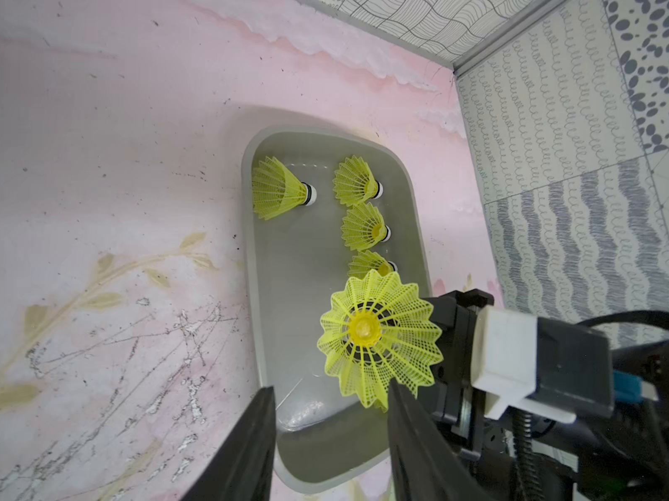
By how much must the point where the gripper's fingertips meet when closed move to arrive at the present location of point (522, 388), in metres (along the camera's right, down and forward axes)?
(0.077, 0.005, 0.020)

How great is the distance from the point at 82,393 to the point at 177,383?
0.068 m

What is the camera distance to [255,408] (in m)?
0.083

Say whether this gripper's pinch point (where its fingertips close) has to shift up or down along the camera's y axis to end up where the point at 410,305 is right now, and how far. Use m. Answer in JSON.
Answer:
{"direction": "up", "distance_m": 0.021}

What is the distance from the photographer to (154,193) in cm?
27.9

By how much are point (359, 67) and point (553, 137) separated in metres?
0.448

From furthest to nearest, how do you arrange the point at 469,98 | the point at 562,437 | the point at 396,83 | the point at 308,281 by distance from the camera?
the point at 469,98 > the point at 396,83 > the point at 308,281 > the point at 562,437

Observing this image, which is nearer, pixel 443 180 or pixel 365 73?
pixel 365 73

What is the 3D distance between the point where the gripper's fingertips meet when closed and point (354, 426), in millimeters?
301

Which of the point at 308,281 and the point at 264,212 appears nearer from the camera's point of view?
the point at 264,212

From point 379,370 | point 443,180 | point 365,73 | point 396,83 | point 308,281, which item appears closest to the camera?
point 379,370

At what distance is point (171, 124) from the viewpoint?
29.6 centimetres

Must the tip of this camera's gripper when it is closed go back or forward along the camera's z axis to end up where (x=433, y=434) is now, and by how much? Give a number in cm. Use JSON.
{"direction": "back", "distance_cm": 2.4}

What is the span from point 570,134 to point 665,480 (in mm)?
604

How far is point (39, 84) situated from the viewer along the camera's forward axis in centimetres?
24.0

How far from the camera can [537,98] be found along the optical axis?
0.615 metres

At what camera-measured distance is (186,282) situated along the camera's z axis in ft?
0.932

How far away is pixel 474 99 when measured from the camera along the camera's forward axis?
0.722 meters

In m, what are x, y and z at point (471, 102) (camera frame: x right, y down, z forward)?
(0.358, -0.363, 0.730)

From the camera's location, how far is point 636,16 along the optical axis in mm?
487

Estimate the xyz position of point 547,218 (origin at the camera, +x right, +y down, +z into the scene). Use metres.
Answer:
(0.472, -0.067, 0.627)

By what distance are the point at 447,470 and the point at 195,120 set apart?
1.171 ft

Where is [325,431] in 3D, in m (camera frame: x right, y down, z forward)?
(-0.011, 0.200, 0.337)

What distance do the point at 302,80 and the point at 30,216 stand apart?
0.342 m

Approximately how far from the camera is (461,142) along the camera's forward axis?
2.124 ft

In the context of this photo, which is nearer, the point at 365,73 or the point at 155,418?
the point at 155,418

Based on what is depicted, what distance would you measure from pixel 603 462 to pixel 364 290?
8.67 inches
